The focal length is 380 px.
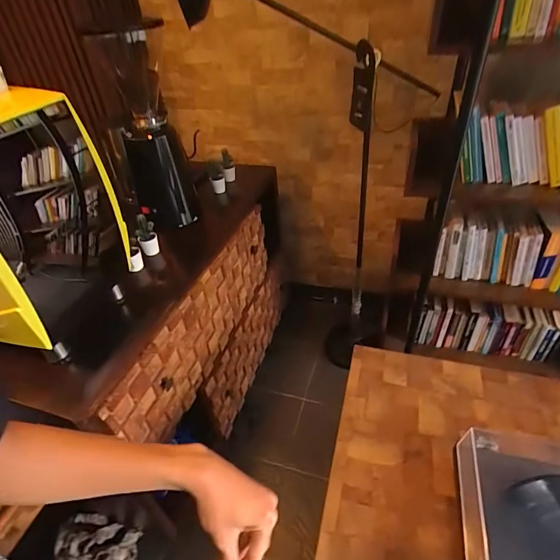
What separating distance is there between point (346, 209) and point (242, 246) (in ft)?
2.05

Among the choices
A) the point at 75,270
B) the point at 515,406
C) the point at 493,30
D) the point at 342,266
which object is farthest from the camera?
the point at 342,266

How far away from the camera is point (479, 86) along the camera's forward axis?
36.02 inches

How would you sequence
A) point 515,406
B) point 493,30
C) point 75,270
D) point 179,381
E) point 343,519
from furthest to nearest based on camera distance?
point 75,270
point 179,381
point 493,30
point 515,406
point 343,519

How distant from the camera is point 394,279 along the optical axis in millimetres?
1510

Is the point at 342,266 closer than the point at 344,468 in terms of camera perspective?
No

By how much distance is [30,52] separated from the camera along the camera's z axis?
146.2cm

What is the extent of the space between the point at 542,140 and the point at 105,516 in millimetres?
1805

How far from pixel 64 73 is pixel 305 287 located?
4.705ft

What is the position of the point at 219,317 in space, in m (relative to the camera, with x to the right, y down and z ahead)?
(-0.204, 0.127, 1.263)

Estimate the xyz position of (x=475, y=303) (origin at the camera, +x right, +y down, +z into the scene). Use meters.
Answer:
(0.751, 0.091, 1.444)

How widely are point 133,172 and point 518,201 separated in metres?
1.28

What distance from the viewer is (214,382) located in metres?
1.27

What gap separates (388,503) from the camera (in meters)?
0.63

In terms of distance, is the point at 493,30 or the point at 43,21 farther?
the point at 43,21

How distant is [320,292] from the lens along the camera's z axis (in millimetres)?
2115

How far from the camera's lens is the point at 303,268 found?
2.00 metres

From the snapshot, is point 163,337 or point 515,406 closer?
point 515,406

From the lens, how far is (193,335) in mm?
1124

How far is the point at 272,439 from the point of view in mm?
1466

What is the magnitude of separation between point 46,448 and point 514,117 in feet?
4.06

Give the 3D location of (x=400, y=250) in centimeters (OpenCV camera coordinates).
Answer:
(47.7, -11.6, 149.0)

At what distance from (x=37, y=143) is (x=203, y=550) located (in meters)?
1.70
